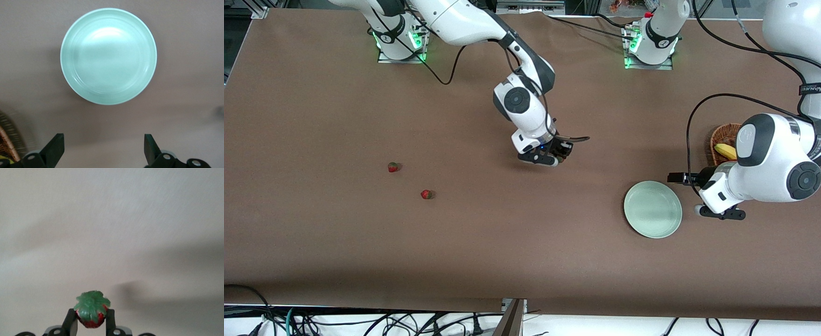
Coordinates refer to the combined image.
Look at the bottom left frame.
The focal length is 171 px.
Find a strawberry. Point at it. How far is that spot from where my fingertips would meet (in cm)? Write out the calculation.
Where the fingertips would meet: pixel (92, 319), depth ≈ 16.4 cm
Strawberry: pixel (91, 312), depth ≈ 14.5 cm
Ahead = object depth - fingertip depth = 14.5 - 16.4 = -1.9 cm
Right of the fingertips ≈ 0.0 cm
Down from the fingertips ≈ -1.3 cm
Distance = √(ahead² + right² + down²) = √((-1.9)² + 0.0² + (-1.3)²) = 2.3 cm
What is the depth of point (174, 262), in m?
0.181
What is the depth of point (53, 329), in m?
0.121
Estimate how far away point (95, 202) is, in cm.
20.4
